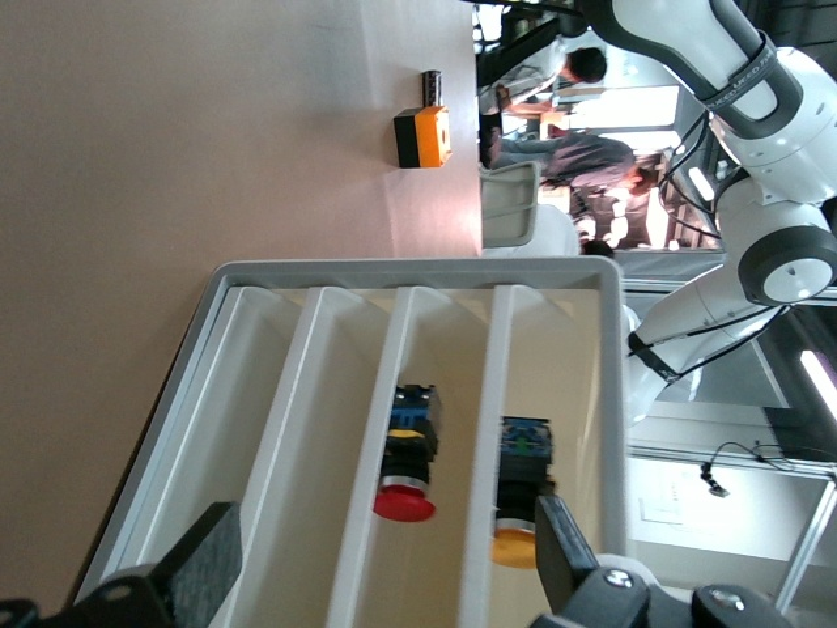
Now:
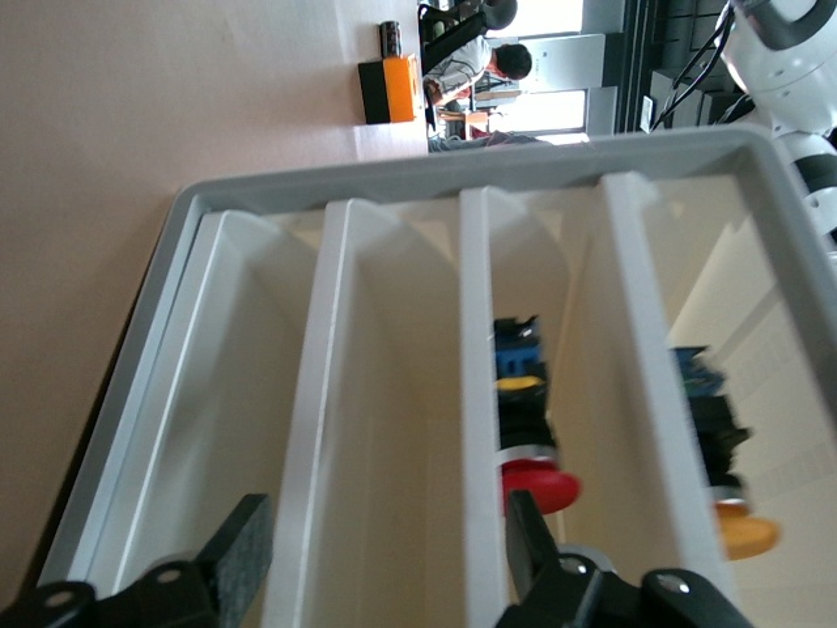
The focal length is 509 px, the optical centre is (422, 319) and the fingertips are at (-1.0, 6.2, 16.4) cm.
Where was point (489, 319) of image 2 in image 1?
[394, 387]
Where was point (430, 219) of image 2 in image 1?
[386, 298]
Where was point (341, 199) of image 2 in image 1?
[320, 286]
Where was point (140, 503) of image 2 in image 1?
[162, 498]
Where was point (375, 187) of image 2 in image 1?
[344, 278]
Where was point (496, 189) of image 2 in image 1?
[424, 287]
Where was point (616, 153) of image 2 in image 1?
[506, 270]
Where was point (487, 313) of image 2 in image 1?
[393, 383]
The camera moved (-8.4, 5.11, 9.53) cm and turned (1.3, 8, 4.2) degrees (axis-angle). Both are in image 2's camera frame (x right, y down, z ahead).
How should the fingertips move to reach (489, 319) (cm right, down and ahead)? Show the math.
Match in image 1: (394, 387)
Lens distortion: small
Without the rotation = (394, 387) rotated by (-1.3, -8, -4.2) degrees = (327, 405)
Disparity in x = 327 - 489 = -162 px
Pixels from centre = 327 - 422 = -95 px
Depth = (focal length * move right - pixels from centre * move ahead) / disparity = (509 * (-8.4) - (-95) * 9.53) / (-162) = (-4275.6 - (-905.35)) / (-162) = -3370.25 / (-162) = 20.8 cm
Right of the camera = (x - centre x) * depth / focal length = (489 - 422) * 20.8 / 509 = 2.7 cm
Down from the camera = (y - centre y) * depth / focal length = (319 - 319) * 20.8 / 509 = 0.0 cm
Offset = (right, down, depth) - fingertips = (2.7, 0.0, 20.8) - (-1.0, 6.2, 16.4) = (3.7, -6.2, 4.4) cm
If I closed now, would that point be between the fingertips? no
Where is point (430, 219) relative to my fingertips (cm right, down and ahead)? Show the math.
Match in image 1: (386, 298)
Lens distortion: small
Without the rotation = (386, 298) rotated by (-1.3, -8, -4.2) degrees = (312, 315)
Disparity in x = 312 - 430 = -118 px
Pixels from centre = 312 - 422 = -110 px
Depth = (focal length * move right - pixels from centre * move ahead) / disparity = (509 * (-8.4) - (-110) * 9.53) / (-118) = (-4275.6 - (-1048.3)) / (-118) = -3227.3 / (-118) = 27.4 cm
Right of the camera = (x - centre x) * depth / focal length = (430 - 422) * 27.4 / 509 = 0.4 cm
Down from the camera = (y - centre y) * depth / focal length = (219 - 319) * 27.4 / 509 = -5.4 cm
Offset = (right, down, depth) - fingertips = (0.4, -5.4, 27.4) - (-1.0, 6.2, 16.4) = (1.4, -11.6, 11.0) cm
If I closed now, would that point be between the fingertips? no
